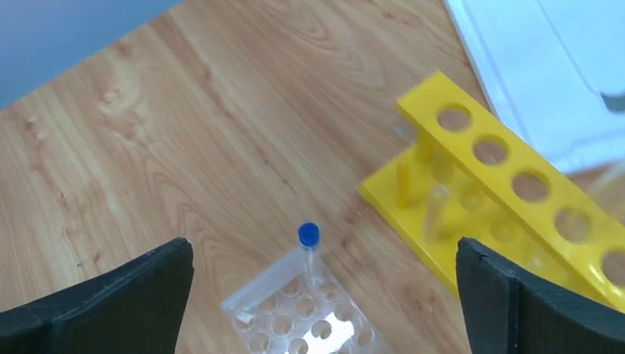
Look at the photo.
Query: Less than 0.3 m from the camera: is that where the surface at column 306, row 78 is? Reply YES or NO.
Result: NO.
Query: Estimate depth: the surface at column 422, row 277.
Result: About 0.327 m.
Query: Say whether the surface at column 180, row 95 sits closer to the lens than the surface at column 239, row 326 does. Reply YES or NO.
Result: NO.
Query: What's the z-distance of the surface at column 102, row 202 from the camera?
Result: About 0.403 m.
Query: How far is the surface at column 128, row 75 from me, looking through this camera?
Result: About 0.468 m.
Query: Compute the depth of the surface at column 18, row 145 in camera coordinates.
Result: About 0.449 m.
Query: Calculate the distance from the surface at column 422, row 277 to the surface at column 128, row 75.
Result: About 0.351 m.
